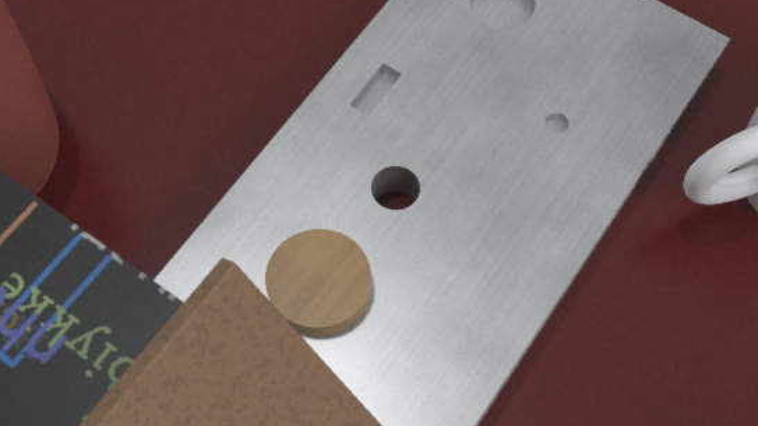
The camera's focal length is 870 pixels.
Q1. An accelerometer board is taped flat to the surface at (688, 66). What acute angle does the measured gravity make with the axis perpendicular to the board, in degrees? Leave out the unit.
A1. 0

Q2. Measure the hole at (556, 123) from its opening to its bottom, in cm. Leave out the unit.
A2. 0.3

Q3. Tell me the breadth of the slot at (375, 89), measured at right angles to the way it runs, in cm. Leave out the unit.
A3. 0.9

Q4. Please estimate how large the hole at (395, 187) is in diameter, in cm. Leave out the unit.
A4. 1.8

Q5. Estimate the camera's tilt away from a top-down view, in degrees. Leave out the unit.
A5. 26

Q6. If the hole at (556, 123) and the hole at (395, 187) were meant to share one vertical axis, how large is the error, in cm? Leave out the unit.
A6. 6.5

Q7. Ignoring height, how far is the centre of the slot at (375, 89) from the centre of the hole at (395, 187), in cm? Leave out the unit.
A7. 4.2

